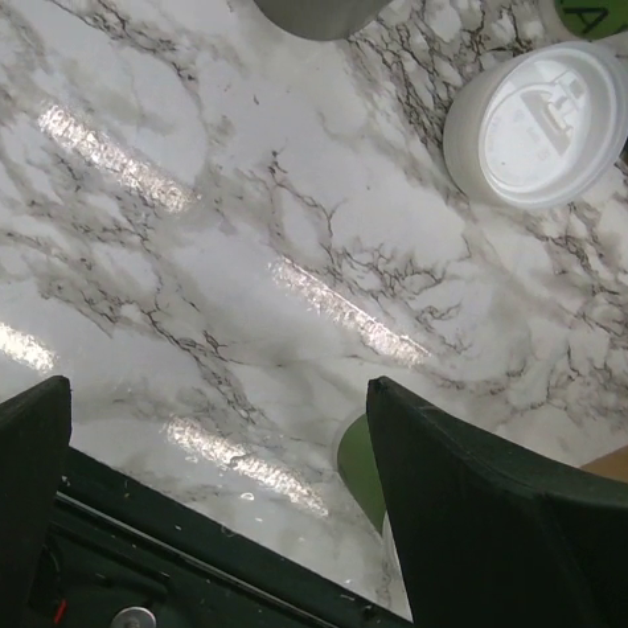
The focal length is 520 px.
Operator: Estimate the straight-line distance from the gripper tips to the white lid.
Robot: roughly 288 mm
